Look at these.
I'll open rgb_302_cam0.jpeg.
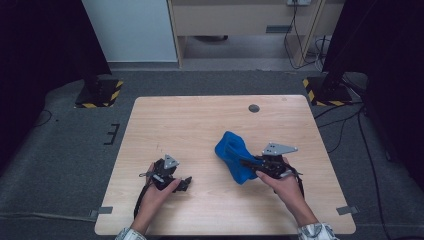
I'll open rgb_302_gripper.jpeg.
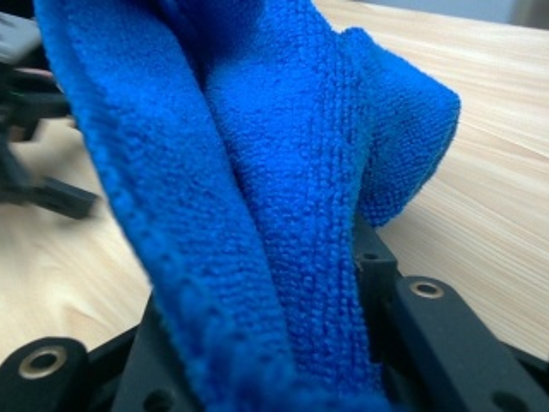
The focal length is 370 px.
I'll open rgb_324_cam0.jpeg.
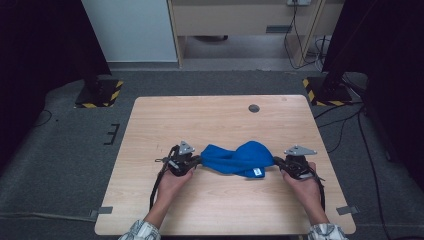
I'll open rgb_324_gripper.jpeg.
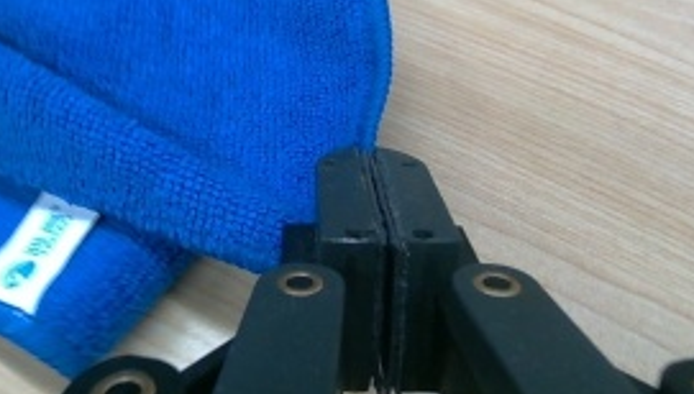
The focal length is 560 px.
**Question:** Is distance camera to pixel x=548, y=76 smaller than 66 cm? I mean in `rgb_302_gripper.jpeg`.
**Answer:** Yes.

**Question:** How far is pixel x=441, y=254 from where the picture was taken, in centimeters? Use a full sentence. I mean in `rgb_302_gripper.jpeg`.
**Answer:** The estimated depth of pixel x=441, y=254 from the camera is 20.9 cm.

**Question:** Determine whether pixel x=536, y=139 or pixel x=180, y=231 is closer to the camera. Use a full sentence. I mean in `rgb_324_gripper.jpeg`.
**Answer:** Comparing pixel x=536, y=139 and pixel x=180, y=231, the smaller distance from the camera belongs to pixel x=180, y=231.

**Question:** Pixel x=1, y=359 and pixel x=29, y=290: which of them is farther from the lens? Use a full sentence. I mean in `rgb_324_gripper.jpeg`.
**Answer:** Between pixel x=1, y=359 and pixel x=29, y=290, the more distant from the lens is pixel x=1, y=359.

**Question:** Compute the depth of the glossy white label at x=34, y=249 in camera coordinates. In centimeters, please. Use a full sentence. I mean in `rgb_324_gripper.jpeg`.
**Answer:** Relative to the camera, the glossy white label at x=34, y=249 sits at a depth of 11.2 cm.

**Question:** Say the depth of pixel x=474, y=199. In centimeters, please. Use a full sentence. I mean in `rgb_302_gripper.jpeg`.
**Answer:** The photo places pixel x=474, y=199 at a depth of 23.4 cm.

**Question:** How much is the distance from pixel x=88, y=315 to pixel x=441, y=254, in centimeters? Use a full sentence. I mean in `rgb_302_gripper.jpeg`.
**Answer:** The 3D distance between pixel x=88, y=315 and pixel x=441, y=254 comes to 20.2 cm.

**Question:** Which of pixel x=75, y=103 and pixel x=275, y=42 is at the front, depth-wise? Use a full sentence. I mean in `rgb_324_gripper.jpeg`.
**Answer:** For pixel x=75, y=103 versus pixel x=275, y=42, closer to the camera is pixel x=75, y=103.

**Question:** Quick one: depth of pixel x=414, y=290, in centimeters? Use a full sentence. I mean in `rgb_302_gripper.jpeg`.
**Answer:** Pixel x=414, y=290 has a depth from the camera of 7.2 cm.

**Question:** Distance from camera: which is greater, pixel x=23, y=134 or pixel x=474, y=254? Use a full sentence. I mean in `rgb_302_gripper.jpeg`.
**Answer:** In terms of distance to the camera, between pixel x=23, y=134 and pixel x=474, y=254 the larger belongs to pixel x=23, y=134.

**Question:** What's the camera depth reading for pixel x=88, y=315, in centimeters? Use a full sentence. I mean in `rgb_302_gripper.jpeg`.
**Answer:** Relative to the camera, pixel x=88, y=315 sits at a depth of 20.8 cm.

